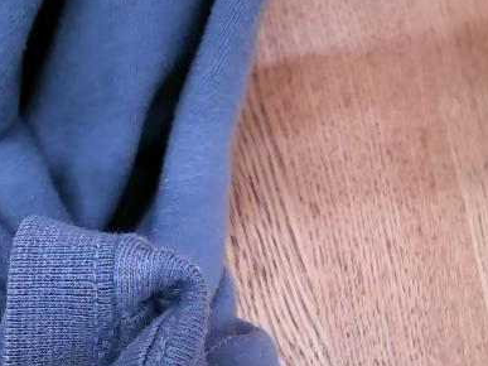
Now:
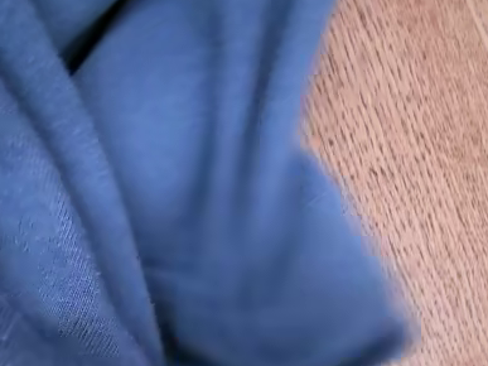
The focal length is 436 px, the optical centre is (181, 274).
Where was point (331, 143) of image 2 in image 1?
[347, 336]
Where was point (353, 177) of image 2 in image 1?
[361, 364]
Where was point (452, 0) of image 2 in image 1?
[455, 242]
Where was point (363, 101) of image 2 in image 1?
[376, 308]
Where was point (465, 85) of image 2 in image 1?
[457, 307]
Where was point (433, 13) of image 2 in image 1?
[439, 250]
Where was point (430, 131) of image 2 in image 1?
[424, 338]
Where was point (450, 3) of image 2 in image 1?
[454, 244]
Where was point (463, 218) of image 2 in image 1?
out of view
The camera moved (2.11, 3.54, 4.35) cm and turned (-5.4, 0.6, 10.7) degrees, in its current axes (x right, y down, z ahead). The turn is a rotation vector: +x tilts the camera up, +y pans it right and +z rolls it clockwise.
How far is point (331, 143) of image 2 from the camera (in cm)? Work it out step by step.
In image 1: (347, 336)
Lens distortion: small
With the camera's turn undone = (347, 336) rotated by (5.4, -0.6, -10.7) degrees = (346, 264)
Disparity in y = 264 − 143 = 121 px
Pixels from centre = 264 − 274 = -10 px
Depth = (focal length × move down − pixels from centre × move ahead) / disparity = (436 × 3.54 − (-10) × 4.35) / 121 = (1543.44 − (-43.5)) / 121 = 1586.94 / 121 = 13.1 cm
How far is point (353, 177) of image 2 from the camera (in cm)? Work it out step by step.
In image 1: (361, 364)
Lens distortion: small
With the camera's turn undone = (361, 364) rotated by (5.4, -0.6, -10.7) degrees = (363, 288)
Disparity in y = 288 − 177 = 111 px
Pixels from centre = 288 − 274 = 14 px
Depth = (focal length × move down − pixels from centre × move ahead) / disparity = (436 × 3.54 − 14 × 4.35) / 111 = (1543.44 − 60.9) / 111 = 1482.54 / 111 = 13.4 cm
